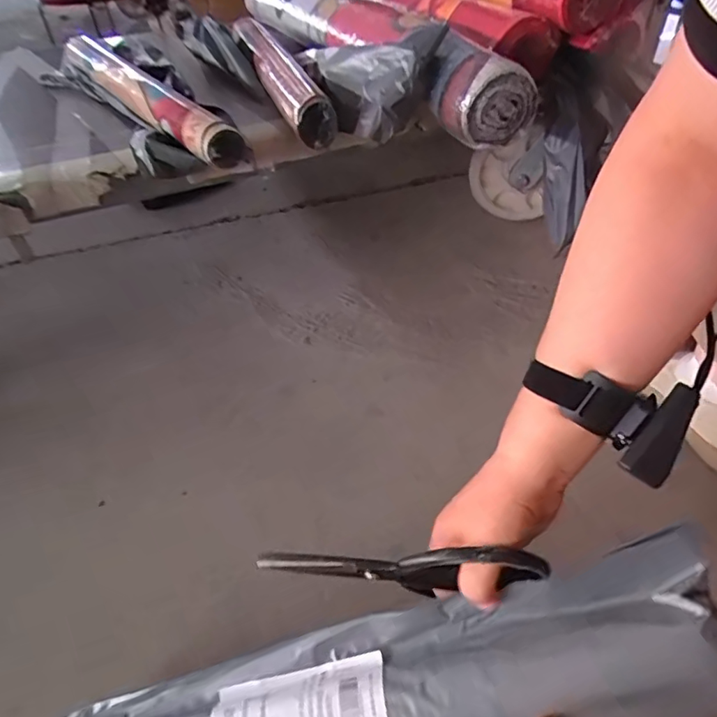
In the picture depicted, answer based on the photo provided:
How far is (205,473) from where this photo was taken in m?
0.65

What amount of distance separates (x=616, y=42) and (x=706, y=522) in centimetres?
61.7

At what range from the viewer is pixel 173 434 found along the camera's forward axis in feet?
2.29

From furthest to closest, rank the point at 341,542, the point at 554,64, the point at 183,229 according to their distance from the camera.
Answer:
the point at 183,229, the point at 554,64, the point at 341,542

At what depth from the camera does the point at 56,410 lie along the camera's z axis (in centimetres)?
73.4

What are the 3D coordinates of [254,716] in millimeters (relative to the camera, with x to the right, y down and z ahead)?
(-75, 257, 375)

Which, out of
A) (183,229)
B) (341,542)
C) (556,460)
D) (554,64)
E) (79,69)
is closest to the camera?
(556,460)

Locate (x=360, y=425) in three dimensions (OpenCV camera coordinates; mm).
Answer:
(2, 89, 696)

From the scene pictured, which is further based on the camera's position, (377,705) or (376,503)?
(376,503)

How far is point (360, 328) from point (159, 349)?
0.31 meters

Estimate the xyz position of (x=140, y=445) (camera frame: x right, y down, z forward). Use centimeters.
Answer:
(-28.5, 11.4, 68.3)

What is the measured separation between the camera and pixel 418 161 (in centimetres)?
109.3

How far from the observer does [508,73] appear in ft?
1.85

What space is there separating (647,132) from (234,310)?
0.70 m

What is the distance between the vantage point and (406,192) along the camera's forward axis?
110.7 centimetres

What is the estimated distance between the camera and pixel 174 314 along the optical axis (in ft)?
2.81

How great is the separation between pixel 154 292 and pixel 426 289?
57.7 cm

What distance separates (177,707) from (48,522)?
0.32 meters

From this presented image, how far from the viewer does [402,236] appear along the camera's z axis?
1.02 metres

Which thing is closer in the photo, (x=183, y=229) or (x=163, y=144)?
(x=163, y=144)

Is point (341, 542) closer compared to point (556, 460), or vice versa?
point (556, 460)

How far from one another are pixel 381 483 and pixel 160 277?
2.317ft

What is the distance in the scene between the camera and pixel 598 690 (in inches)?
13.44
